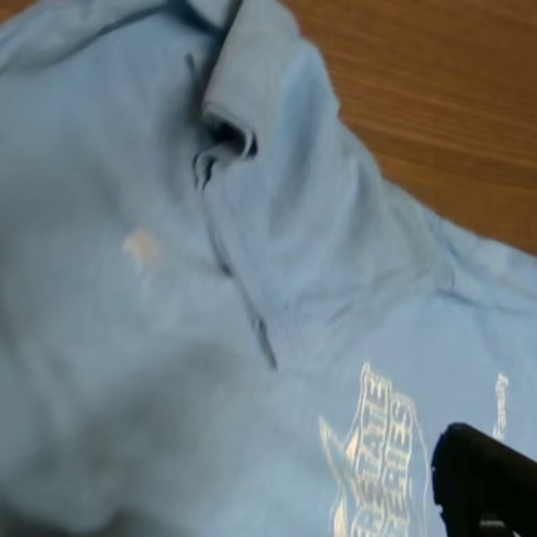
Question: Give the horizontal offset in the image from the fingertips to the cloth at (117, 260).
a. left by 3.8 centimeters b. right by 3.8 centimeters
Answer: a. left by 3.8 centimeters

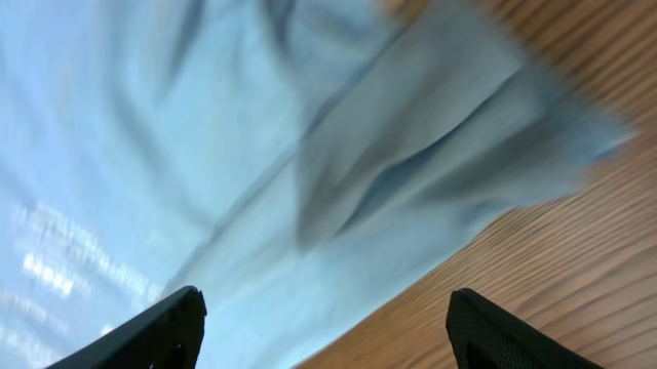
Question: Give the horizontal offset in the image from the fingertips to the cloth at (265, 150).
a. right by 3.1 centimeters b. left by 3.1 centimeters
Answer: b. left by 3.1 centimeters

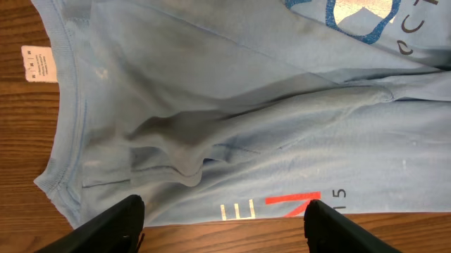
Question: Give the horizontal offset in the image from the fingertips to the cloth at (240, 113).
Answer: right by 1.2 centimeters

